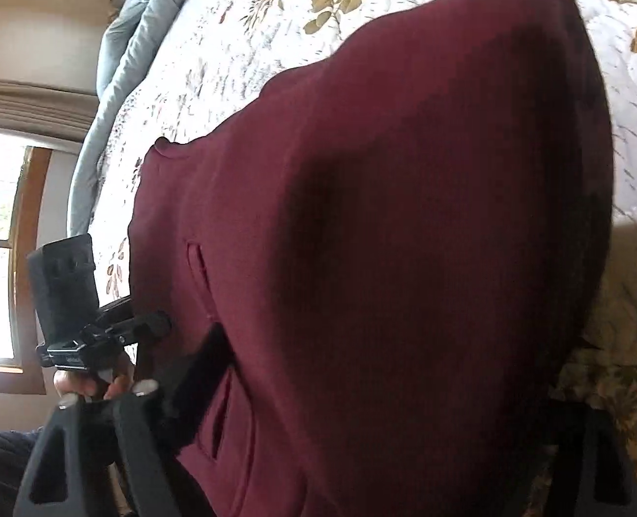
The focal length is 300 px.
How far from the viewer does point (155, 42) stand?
70.1 centimetres

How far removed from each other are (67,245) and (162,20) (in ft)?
3.000

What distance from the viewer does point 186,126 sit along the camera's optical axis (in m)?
0.319

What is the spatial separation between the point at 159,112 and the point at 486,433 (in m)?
0.649

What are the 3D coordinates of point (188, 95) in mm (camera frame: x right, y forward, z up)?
(-178, 350, 220)

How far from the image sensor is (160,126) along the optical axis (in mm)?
462

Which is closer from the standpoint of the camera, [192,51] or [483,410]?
[483,410]

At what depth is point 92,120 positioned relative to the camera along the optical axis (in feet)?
4.413

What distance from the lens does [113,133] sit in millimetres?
792

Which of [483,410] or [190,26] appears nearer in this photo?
[483,410]

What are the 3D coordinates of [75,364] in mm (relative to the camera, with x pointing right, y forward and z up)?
(-217, 197, -94)

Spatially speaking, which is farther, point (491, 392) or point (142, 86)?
point (142, 86)

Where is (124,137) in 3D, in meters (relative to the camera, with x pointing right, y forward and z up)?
(-0.568, 0.715, 0.349)

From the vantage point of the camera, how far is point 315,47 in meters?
0.164

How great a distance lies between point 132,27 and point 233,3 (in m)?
0.943

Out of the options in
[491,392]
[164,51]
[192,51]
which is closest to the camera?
[491,392]

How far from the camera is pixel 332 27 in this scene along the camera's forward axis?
0.154 meters

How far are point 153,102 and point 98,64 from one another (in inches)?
32.79

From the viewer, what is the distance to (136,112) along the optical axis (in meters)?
0.671

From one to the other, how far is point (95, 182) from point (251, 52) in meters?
1.031

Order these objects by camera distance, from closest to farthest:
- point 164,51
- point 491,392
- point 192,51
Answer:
point 491,392 → point 192,51 → point 164,51

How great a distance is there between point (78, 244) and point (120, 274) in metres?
0.335

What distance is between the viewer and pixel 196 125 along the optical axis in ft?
0.968
